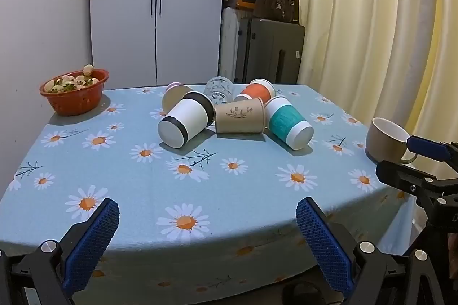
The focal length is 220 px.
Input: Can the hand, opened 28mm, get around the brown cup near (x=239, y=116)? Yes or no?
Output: no
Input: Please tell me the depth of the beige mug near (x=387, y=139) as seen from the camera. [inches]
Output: approx. 12.6in
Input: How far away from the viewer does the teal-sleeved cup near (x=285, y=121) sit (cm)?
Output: approx. 37.8cm
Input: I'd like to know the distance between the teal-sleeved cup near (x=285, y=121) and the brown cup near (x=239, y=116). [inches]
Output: approx. 3.2in
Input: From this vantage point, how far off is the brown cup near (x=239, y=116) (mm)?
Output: approx. 392mm
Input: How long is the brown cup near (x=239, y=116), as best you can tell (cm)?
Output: approx. 8.8cm
